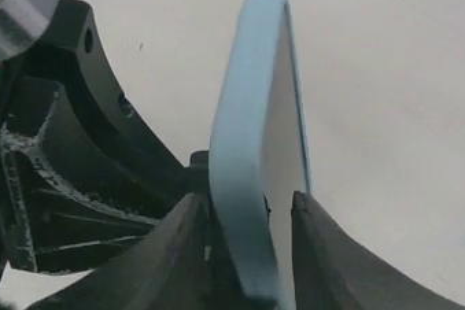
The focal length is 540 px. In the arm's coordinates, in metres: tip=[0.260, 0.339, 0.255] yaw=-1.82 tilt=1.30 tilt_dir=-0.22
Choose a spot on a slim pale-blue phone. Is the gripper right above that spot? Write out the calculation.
Slim pale-blue phone: at (254, 109)
Where the gripper would land: (247, 206)
Offset right in the image ~ 0.005 m
Offset up in the image ~ 0.014 m
Image right, in the arm's axes = (cos(yaw), sin(yaw)) = (cos(-1.82), sin(-1.82)) = (-0.247, -0.969)
Image up, in the arm's axes = (-sin(yaw), cos(yaw)) = (0.969, -0.247)
Move = offset right * image right + offset up * image up = 0.005 * (-0.247, -0.969) + 0.014 * (0.969, -0.247) = (0.012, -0.008) m
Goal = tip + move = (0.260, 0.339) + (0.012, -0.008) = (0.272, 0.331) m
Distance to move = sqrt(0.012**2 + (-0.008)**2) = 0.014 m
Lined up (within 0.02 m)? 0.014 < 0.02, so yes
